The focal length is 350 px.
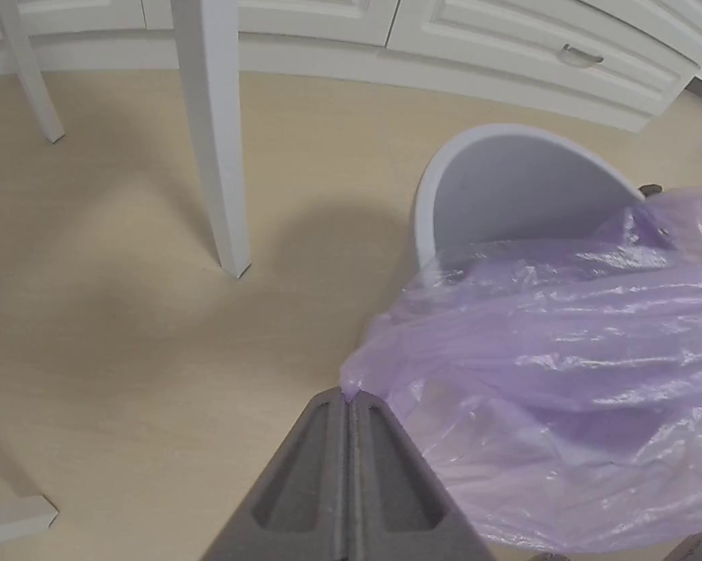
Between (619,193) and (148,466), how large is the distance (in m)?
0.47

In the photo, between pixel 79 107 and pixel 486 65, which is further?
pixel 486 65

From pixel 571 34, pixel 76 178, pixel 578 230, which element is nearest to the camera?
pixel 578 230

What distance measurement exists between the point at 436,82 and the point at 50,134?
67.2 cm

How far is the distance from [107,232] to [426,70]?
1.910 feet

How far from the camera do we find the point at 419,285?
0.14 meters

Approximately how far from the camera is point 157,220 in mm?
391

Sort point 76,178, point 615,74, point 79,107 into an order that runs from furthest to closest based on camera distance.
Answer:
point 615,74 > point 79,107 > point 76,178

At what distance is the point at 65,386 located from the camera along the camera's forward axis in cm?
29.6

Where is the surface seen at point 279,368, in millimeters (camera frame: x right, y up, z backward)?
(-73, -91, -356)

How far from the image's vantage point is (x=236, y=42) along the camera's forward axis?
0.15 metres

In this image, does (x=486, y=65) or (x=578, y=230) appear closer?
(x=578, y=230)

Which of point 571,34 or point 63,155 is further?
point 571,34

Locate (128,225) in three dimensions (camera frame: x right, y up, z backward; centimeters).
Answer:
(-27.2, 5.9, -38.0)

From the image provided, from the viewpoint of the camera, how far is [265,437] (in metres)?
0.33

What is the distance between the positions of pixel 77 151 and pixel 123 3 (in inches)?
9.46

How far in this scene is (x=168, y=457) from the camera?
0.30 m

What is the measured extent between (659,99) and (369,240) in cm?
87.3

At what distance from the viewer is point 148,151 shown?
42.8 cm

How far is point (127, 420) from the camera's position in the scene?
301mm

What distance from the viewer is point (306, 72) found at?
1.801ft

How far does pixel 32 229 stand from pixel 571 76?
3.182ft

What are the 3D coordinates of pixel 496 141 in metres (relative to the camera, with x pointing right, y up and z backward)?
(0.102, 0.094, -0.221)
